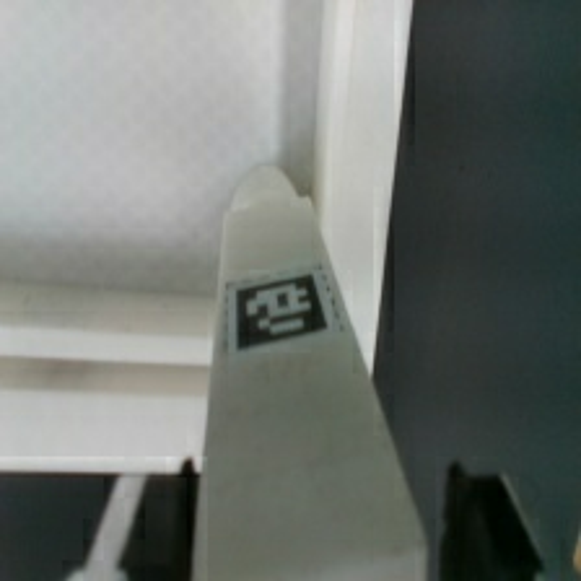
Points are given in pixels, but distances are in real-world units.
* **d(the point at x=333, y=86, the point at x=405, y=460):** 12.8 cm.
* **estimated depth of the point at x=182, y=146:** 17.1 cm.
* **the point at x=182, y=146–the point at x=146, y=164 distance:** 1.5 cm.
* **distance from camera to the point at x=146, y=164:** 17.0 cm.
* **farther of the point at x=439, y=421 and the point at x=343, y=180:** The point at x=439, y=421.
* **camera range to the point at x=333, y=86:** 14.8 cm.
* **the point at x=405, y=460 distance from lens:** 22.2 cm.
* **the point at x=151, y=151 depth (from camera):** 16.9 cm.
